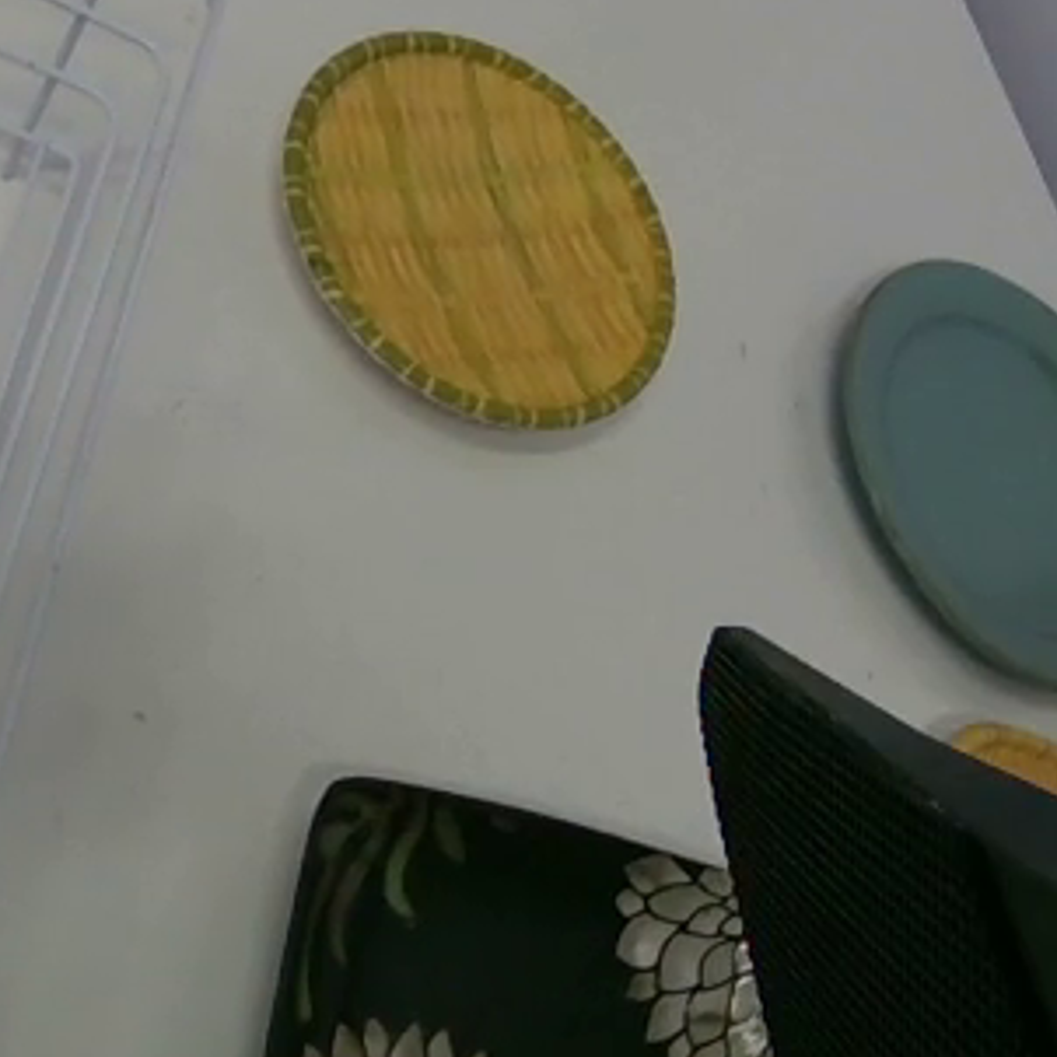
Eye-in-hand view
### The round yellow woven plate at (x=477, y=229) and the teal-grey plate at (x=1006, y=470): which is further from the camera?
teal-grey plate

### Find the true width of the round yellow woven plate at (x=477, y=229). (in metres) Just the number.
0.175

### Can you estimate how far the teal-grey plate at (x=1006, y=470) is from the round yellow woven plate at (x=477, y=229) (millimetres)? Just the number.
297

